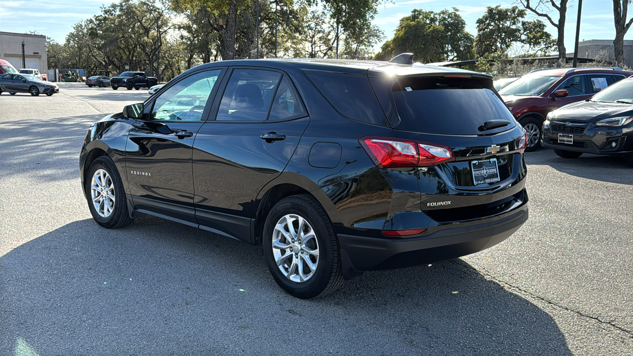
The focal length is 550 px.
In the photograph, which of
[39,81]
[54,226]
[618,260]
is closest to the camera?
[618,260]

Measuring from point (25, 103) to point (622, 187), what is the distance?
25687 millimetres

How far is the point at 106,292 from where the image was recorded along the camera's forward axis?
13.1 ft

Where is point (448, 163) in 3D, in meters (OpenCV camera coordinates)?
(0.85, -0.09, 3.51)

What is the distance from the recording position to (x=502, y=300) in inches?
155

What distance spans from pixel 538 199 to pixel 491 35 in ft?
230

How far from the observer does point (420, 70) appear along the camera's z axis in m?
3.83

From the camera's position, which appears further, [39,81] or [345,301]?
[39,81]

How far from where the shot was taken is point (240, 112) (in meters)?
4.34

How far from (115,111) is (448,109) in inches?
805

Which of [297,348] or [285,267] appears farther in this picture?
[285,267]

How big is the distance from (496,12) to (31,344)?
76.0m

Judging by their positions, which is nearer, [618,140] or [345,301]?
[345,301]

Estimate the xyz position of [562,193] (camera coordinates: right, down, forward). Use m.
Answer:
(3.36, 0.21, 7.47)

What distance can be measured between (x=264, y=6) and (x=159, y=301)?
2001 inches

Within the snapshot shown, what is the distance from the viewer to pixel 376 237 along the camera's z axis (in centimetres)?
346

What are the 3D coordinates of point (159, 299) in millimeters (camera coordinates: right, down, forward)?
(-1117, 864, 3885)

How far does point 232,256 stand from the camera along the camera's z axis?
16.0 ft

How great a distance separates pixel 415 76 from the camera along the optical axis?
3691 millimetres

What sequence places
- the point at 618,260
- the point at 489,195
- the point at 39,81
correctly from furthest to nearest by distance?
the point at 39,81 → the point at 618,260 → the point at 489,195

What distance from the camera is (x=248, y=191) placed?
164 inches

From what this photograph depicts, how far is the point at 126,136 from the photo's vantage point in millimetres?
5355

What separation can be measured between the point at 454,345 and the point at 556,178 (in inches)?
245
